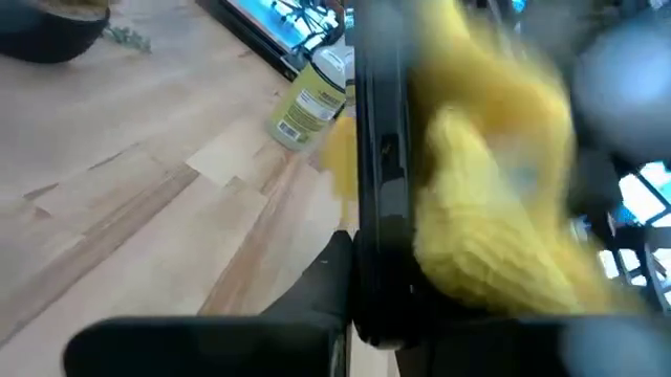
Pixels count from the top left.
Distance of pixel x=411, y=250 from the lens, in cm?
Approximately 7.0 cm.
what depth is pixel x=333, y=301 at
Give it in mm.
Approximately 63 mm.
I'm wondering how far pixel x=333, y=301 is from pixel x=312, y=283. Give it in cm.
Approximately 0.9 cm.
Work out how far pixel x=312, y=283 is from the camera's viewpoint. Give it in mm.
Approximately 71 mm.
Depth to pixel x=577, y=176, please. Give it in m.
Approximately 0.165 m.
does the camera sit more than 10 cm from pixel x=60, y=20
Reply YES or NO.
YES.
